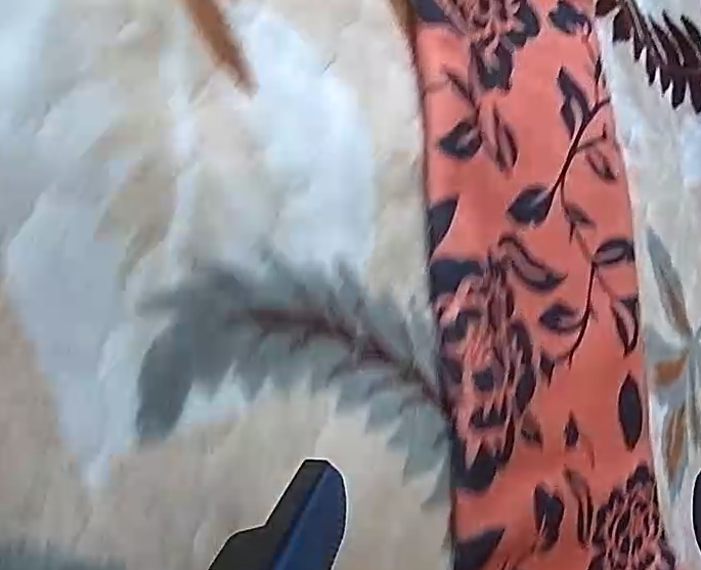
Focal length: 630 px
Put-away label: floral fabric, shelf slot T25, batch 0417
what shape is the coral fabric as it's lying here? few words Long, narrow strip
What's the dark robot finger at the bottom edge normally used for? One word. Grasping
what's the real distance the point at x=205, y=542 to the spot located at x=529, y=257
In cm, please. 14.9 cm
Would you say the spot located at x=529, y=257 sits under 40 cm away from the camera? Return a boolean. true
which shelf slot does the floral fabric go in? The floral fabric goes in shelf slot T25.
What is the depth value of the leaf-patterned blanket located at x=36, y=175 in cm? 10.6 cm
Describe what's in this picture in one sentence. A coral fabric with dark flowers and leaves lies on a pale, leaf-patterned cloth, with part of a dark gripper visible at the bottom.
